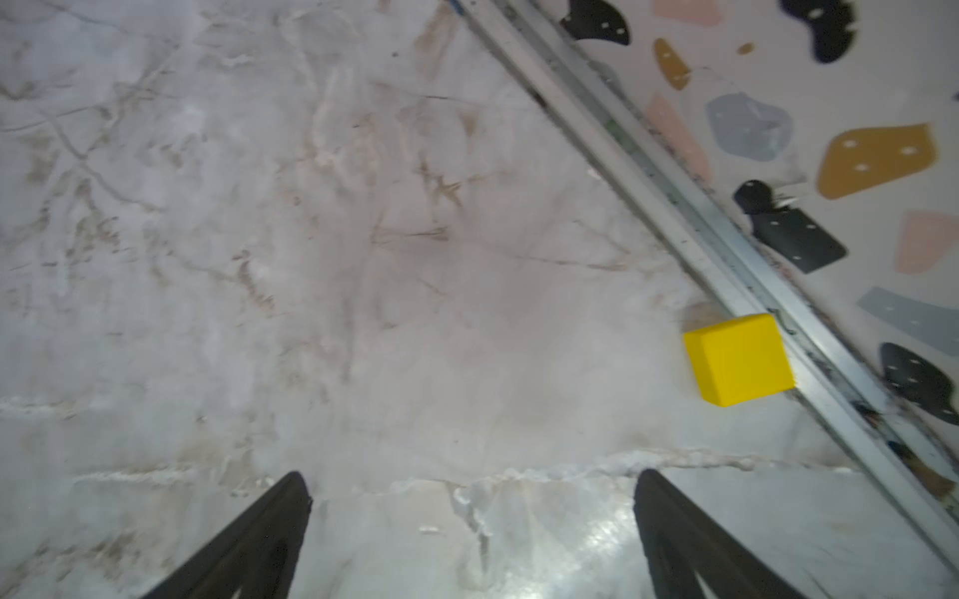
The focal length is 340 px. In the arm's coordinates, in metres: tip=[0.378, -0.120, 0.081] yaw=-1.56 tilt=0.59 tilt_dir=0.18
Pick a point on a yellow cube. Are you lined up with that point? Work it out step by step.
Yellow cube: pixel (737, 352)
Where the gripper would land: (483, 427)
Error right in the picture ≈ 0.105 m
Error up in the picture ≈ 0.033 m
Picture right, in the arm's axes = (cos(yaw), sin(yaw)) = (cos(-1.56), sin(-1.56)) = (0.011, -1.000)
Picture up, in the arm's axes = (-sin(yaw), cos(yaw)) = (1.000, 0.011)
Move = error right × picture right + error up × picture up = 0.105 × (0.011, -1.000) + 0.033 × (1.000, 0.011) = (0.034, -0.105) m
Goal = tip + move = (0.378, -0.120) + (0.034, -0.105) = (0.412, -0.225) m
Distance to move = √(0.034² + (-0.105)²) = 0.110 m
Lined up (within 0.02 m)? 0.110 ≥ 0.02, so no
